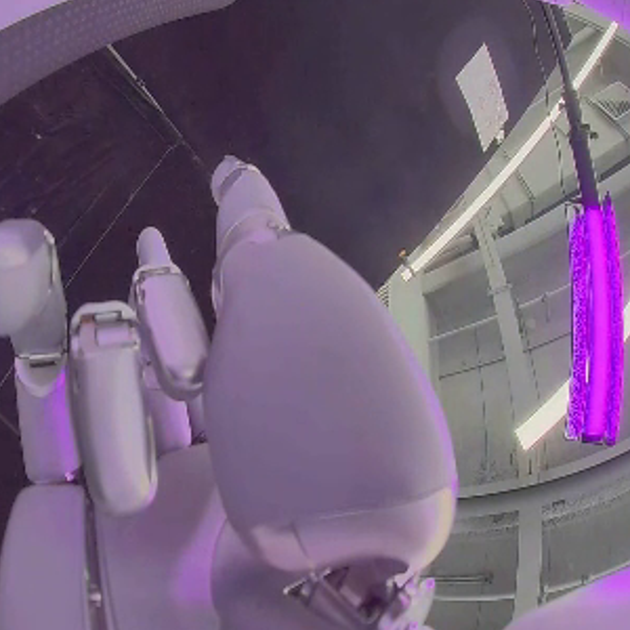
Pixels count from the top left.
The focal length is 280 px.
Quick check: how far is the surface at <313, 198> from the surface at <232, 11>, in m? Around 0.603 meters.
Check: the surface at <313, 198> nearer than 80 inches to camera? Yes.
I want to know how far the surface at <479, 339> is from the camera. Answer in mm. Around 2542 millimeters.
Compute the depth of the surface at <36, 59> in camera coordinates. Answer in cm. Around 13.0 centimeters.
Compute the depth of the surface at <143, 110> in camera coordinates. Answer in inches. Around 27.2 inches.
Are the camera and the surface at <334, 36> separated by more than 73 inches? No.
